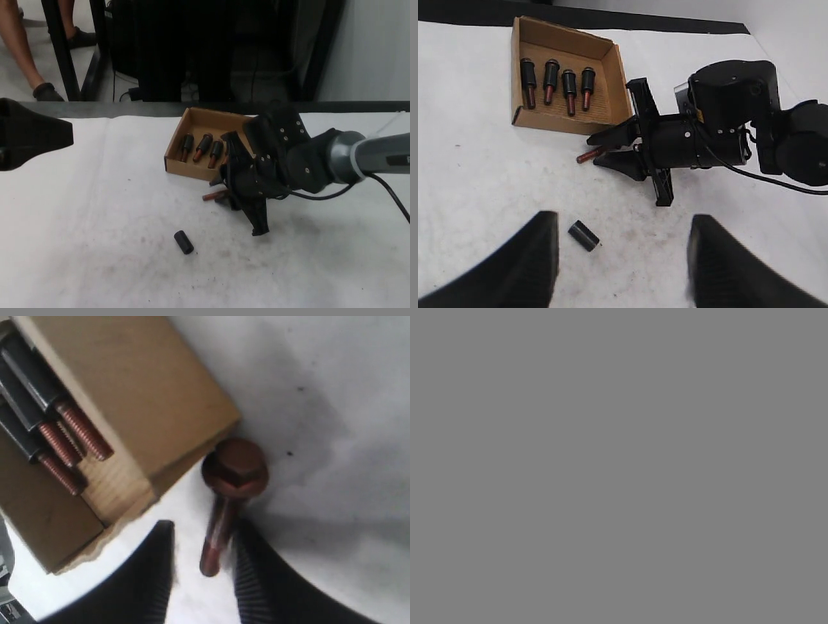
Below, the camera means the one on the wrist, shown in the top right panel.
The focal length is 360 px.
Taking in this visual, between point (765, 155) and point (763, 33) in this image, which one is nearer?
point (765, 155)

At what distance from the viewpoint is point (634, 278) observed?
41.9cm

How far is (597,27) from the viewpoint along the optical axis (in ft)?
2.02

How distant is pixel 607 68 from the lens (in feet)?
1.83

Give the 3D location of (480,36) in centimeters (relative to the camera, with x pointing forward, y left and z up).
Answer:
(49.0, 19.4, 16.0)

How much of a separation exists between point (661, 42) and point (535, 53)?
26.8 centimetres

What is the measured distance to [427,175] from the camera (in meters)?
0.37

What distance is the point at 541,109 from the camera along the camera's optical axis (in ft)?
1.55

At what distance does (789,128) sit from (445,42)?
416mm

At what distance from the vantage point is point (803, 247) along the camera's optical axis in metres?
0.57

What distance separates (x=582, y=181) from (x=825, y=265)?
0.41m

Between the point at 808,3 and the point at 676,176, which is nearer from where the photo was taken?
the point at 676,176

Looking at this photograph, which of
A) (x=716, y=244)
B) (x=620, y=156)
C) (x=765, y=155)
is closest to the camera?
(x=716, y=244)

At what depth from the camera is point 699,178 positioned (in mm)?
548

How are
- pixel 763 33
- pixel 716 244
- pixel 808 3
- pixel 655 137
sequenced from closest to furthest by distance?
pixel 716 244 → pixel 655 137 → pixel 808 3 → pixel 763 33

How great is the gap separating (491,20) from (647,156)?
30.4 centimetres

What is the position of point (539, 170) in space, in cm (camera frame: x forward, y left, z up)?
(43.2, 9.9, -1.9)

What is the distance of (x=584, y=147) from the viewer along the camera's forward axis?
18.80 inches

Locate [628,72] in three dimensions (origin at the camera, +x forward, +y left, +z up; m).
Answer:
(0.595, -0.009, 0.135)

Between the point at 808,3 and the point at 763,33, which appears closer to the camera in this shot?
the point at 808,3

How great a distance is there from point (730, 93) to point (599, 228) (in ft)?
0.70

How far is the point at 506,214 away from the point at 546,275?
303 millimetres

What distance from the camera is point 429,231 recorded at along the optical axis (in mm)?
348
